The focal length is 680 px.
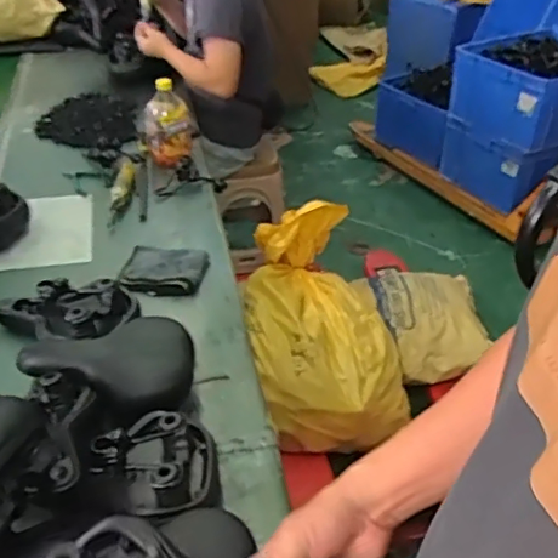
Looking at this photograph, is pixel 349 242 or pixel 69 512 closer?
pixel 69 512

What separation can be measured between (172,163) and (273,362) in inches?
22.01

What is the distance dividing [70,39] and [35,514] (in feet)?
6.68

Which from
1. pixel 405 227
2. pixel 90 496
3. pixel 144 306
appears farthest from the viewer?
pixel 405 227

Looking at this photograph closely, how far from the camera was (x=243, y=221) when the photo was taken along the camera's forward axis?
2625 millimetres

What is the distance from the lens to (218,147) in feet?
7.35

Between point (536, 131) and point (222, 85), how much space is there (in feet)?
3.93

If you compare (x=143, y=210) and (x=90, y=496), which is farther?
(x=143, y=210)

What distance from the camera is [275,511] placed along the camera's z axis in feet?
3.02

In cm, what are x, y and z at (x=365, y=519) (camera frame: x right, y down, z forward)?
(7.2, 20.1, 55.5)

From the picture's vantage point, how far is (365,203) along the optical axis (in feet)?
9.47

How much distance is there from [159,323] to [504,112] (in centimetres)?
199.1

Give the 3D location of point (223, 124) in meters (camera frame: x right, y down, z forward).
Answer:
(-0.171, -0.486, 2.213)

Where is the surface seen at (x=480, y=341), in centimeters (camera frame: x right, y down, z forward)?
(59.8, 18.5, 198.3)

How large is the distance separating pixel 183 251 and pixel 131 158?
466 millimetres

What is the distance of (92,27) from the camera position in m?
2.44

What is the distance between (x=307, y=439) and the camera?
1737 mm

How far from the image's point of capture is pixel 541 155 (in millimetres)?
2574

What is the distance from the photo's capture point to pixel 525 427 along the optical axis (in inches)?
11.48

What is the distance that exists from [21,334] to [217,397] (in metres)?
0.36

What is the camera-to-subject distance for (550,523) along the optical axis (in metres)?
0.26

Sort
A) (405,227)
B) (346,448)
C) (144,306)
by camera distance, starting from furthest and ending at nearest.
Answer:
1. (405,227)
2. (346,448)
3. (144,306)
